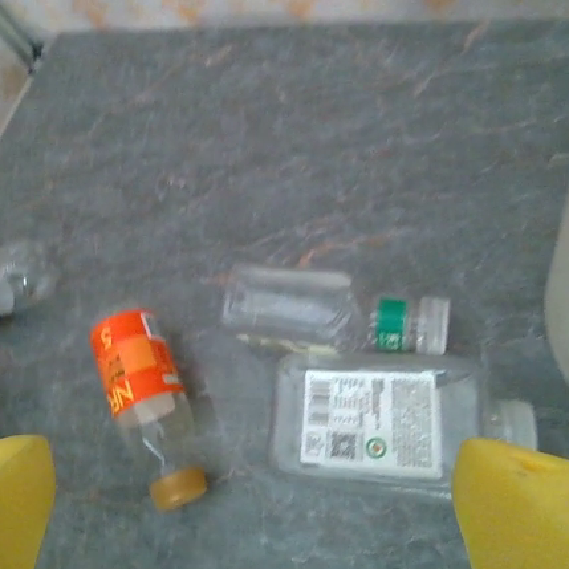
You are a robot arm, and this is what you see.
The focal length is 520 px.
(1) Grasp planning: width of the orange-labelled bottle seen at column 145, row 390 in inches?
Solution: 2.1 inches.
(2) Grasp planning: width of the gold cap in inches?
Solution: 0.9 inches.
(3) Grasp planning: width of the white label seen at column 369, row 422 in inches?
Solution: 3.4 inches.
